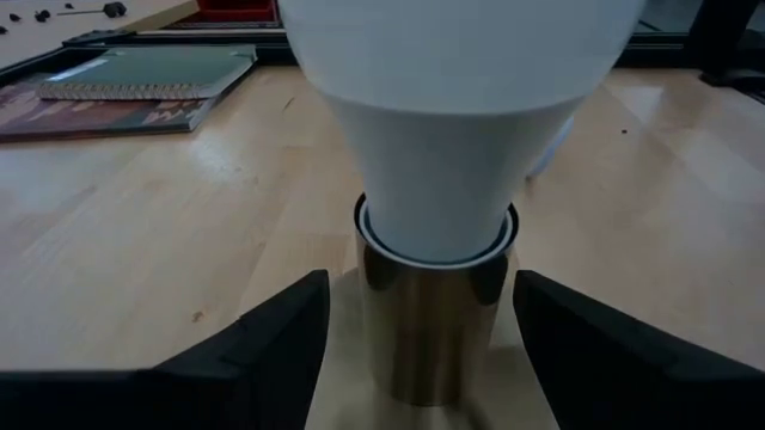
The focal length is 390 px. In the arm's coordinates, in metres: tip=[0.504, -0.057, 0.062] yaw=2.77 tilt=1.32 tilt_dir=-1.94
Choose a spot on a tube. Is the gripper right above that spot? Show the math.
Tube: pixel (436, 317)
Spot straight below the gripper: (421, 285)
Gap right in the image ≈ 0.004 m
Gap up in the image ≈ -0.007 m
Image right, in the arm's axes = (cos(yaw), sin(yaw)) = (cos(2.77), sin(2.77)) = (-0.932, 0.363)
Image up, in the arm's axes = (-sin(yaw), cos(yaw)) = (-0.363, -0.932)
Move = gap right × image right + gap up × image up = 0.004 × (-0.932, 0.363) + (-0.007) × (-0.363, -0.932) = (-0.001, 0.008) m
Target = tip + move = (0.504, -0.057) + (-0.001, 0.008) = (0.503, -0.049) m
Length of the move = √((-0.001)² + 0.008²) = 0.008 m
Lined up (within 0.02 m)? 0.008 < 0.02, so yes
